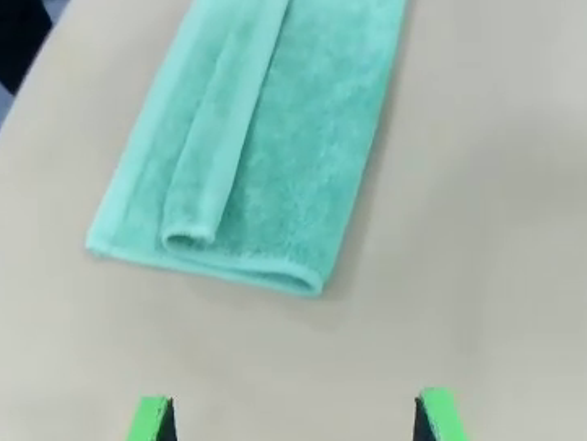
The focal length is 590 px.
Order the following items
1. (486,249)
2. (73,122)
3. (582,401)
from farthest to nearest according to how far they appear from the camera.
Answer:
1. (73,122)
2. (486,249)
3. (582,401)

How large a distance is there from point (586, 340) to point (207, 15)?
0.382m

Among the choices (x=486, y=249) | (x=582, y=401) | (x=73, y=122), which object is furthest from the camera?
(x=73, y=122)

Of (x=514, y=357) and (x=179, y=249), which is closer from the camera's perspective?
(x=514, y=357)

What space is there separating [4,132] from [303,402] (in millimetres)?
317

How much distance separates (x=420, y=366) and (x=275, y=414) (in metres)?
0.092

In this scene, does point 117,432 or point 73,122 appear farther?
point 73,122

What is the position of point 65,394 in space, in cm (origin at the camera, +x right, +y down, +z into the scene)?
(-14.5, 10.8, 34.3)

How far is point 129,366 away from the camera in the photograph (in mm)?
350

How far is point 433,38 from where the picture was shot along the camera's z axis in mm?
454

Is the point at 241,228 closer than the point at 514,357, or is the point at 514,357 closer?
the point at 514,357

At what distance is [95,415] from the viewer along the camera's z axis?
1.105ft

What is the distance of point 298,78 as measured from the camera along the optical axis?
1.436ft

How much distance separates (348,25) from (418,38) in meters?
0.057

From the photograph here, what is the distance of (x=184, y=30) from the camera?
18.35 inches

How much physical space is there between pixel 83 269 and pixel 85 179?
7.1 cm

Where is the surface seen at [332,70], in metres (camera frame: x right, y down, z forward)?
(0.029, -0.114, 0.439)

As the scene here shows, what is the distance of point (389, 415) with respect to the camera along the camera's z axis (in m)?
0.331

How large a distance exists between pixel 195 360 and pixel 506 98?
0.971 ft

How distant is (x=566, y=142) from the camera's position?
409 millimetres

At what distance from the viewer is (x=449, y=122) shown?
41.8cm

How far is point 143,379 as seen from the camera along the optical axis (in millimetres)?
346

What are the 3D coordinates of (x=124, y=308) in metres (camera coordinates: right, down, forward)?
(-0.109, 0.056, 0.367)
